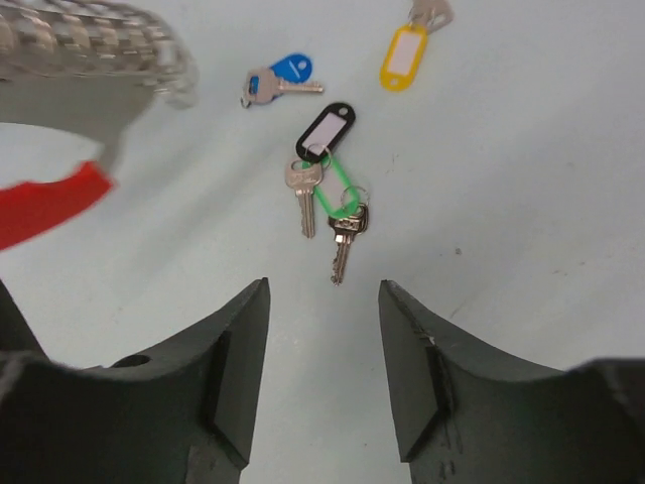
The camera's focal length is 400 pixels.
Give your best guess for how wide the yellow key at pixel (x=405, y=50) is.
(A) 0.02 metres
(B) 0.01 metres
A
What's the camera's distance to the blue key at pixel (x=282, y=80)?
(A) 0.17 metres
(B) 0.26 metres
B
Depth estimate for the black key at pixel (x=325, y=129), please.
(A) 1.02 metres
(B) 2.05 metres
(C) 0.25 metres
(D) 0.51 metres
C
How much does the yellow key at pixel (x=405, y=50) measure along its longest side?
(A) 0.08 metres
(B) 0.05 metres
B
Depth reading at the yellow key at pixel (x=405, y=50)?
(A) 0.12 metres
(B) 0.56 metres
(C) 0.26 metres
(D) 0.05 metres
C
